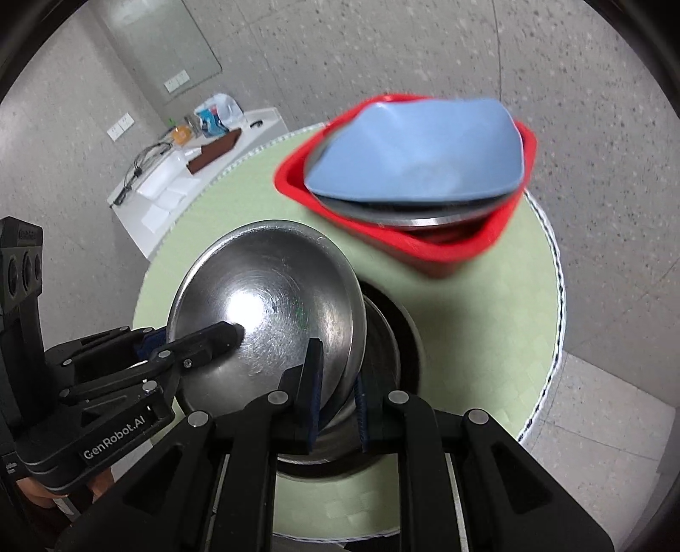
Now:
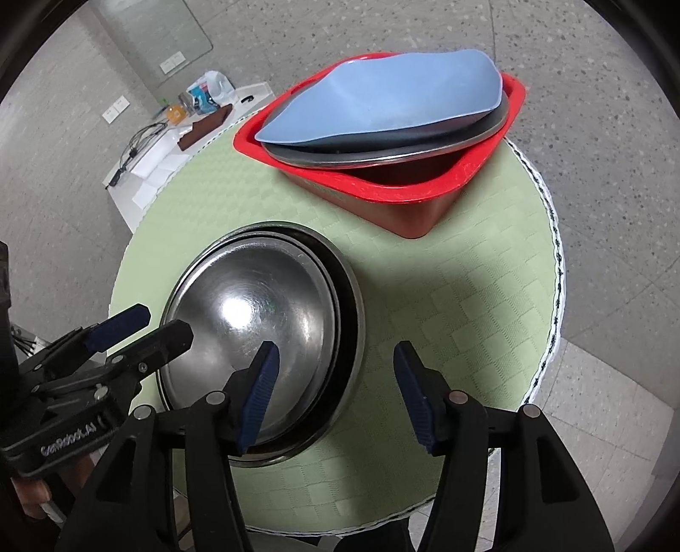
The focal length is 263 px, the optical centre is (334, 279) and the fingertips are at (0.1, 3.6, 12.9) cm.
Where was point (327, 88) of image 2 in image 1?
[360, 134]
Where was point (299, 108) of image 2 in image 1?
[338, 155]
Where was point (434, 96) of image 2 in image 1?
[464, 155]
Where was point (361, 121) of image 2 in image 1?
[402, 179]
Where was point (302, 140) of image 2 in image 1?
[355, 197]
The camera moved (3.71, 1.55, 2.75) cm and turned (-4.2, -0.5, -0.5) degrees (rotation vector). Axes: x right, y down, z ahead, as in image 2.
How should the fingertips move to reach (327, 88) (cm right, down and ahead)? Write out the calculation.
Same point in image 1: (360, 134)
Lens distortion: too large to triangulate
Depth by eye: about 20.7 cm
Right of the camera: about -0.7 cm
Down from the camera: about -18.7 cm
Offset = (right, down, depth) - fingertips = (-0.7, -18.7, 20.7) - (0.1, 3.6, 12.9) = (-0.8, -22.3, 7.8) cm
Between the fingers? no
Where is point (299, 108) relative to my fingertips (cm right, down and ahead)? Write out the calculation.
Same point in image 1: (338, 155)
Lens distortion: too large to triangulate
Depth by eye: about 19.3 cm
Right of the camera: about -3.0 cm
Down from the camera: about -15.0 cm
Offset = (right, down, depth) - fingertips = (-3.0, -15.0, 19.3) - (0.1, 3.6, 12.9) = (-3.1, -18.6, 6.4) cm
Between the fingers? no
